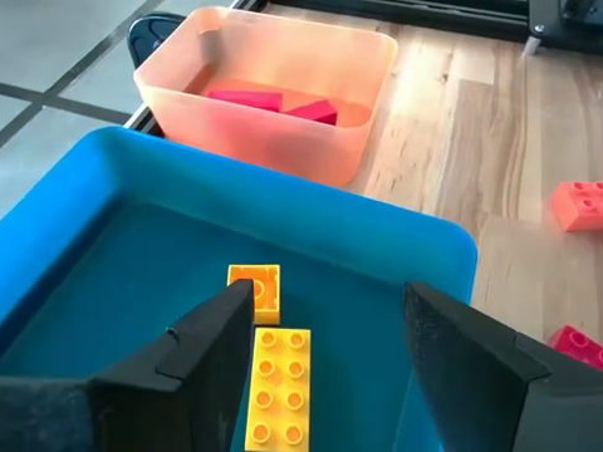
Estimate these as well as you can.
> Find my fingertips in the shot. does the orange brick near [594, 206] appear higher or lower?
The orange brick near [594, 206] is higher in the shot.
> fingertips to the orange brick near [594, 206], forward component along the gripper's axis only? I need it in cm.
I'd say 17.6 cm.
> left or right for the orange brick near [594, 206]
Right.
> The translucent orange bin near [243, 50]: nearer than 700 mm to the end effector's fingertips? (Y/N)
Y
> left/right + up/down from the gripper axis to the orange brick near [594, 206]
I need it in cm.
Go 19.8 cm right and 2.6 cm down.
